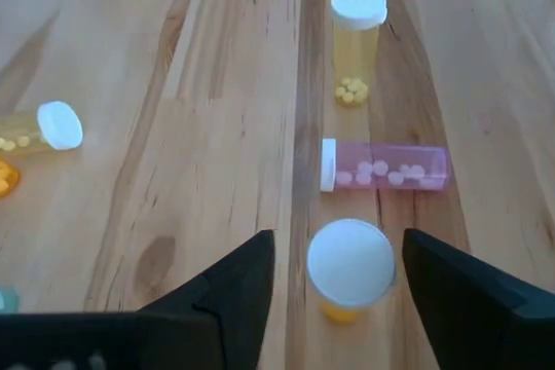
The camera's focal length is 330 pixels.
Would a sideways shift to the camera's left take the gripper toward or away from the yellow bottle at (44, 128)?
toward
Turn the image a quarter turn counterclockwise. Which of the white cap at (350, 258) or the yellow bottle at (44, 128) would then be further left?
the yellow bottle
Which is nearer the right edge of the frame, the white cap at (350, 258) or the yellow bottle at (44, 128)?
the white cap
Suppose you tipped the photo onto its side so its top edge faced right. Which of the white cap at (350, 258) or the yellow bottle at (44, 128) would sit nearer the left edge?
the white cap
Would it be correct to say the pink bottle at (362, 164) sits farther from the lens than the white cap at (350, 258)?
yes
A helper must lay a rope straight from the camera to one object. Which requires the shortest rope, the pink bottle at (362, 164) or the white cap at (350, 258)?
the white cap
